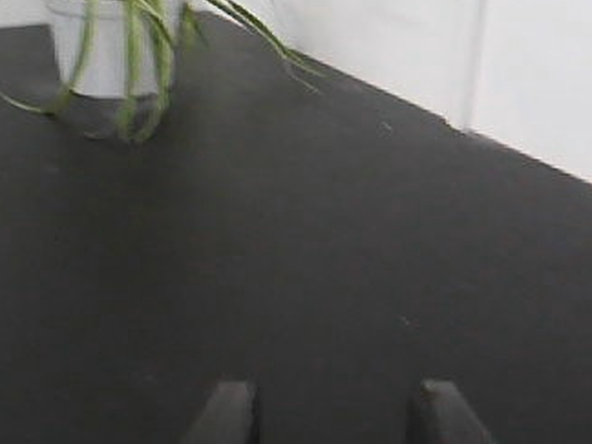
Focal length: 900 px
How much distance separates the camera from the spot at column 17, row 63? I need it in meters.
1.303
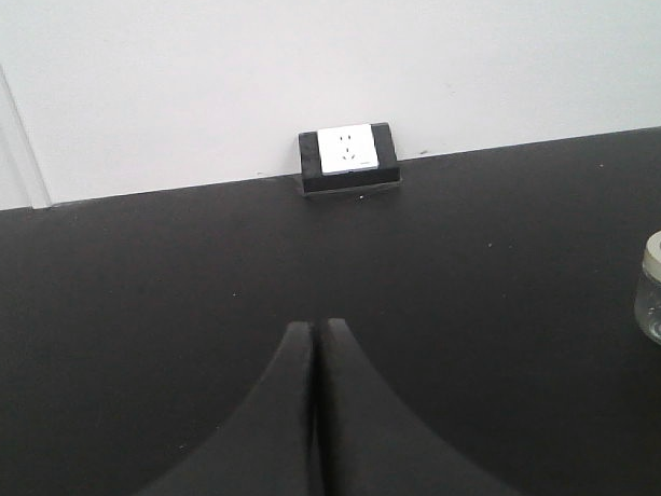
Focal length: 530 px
How much distance separates the camera from the spot at column 352, row 469? I need it in meters.
0.065
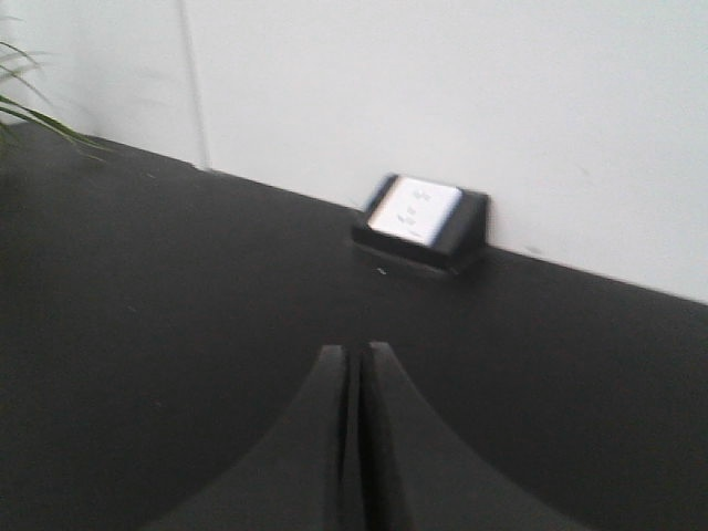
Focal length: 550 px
How much distance separates the camera from the spot at column 523, row 249? I need it in meters.
0.643
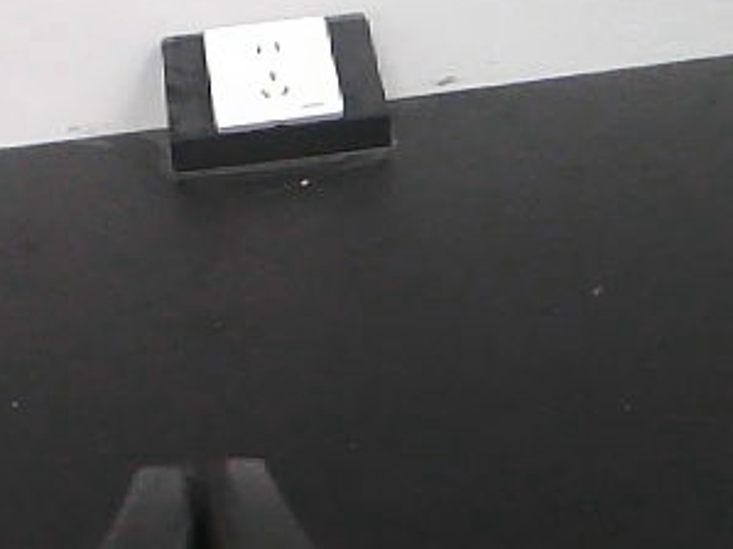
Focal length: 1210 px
How much distance separates the camera from the spot at column 3, row 47? I need it in meters.
0.815
